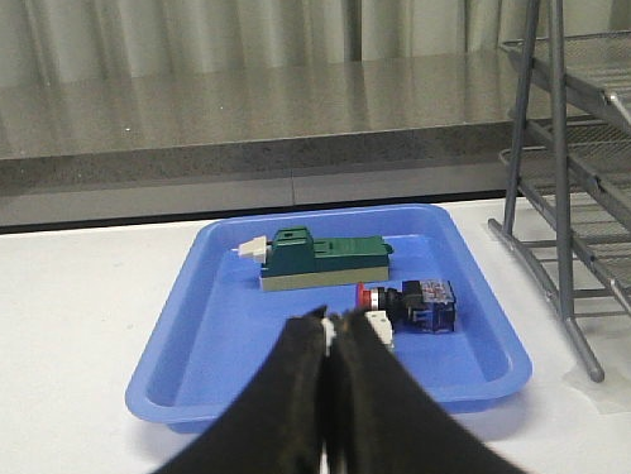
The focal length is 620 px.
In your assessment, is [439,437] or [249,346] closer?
[439,437]

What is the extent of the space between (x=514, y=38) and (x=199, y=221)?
30.65 inches

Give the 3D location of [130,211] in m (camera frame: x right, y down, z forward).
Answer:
(-0.225, -0.031, 0.761)

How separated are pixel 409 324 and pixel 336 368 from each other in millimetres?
399

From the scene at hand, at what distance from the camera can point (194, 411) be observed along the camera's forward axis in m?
0.383

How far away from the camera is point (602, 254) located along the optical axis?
555 mm

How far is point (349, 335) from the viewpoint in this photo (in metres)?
0.107

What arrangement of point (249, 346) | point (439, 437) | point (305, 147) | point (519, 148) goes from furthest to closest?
1. point (305, 147)
2. point (519, 148)
3. point (249, 346)
4. point (439, 437)

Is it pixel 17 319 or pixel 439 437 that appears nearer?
pixel 439 437

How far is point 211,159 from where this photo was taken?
726 mm

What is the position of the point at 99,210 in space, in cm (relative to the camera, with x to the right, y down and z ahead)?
(-26.3, -3.3, 76.0)

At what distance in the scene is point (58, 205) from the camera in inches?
29.82

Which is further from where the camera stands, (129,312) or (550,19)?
(129,312)

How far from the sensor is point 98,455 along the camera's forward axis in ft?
1.320

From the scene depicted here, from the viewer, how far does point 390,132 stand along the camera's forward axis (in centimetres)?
70.9

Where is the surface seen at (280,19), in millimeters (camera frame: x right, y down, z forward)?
(-68, -420, 1184)

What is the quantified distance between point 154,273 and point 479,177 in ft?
1.273

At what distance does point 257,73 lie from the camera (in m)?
1.173

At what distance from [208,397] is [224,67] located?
3.024ft

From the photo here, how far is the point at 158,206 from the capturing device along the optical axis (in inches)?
29.86

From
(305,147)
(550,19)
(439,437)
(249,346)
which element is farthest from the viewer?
(305,147)

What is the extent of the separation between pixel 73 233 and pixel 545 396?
569 millimetres

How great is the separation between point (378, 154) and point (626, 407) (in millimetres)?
404
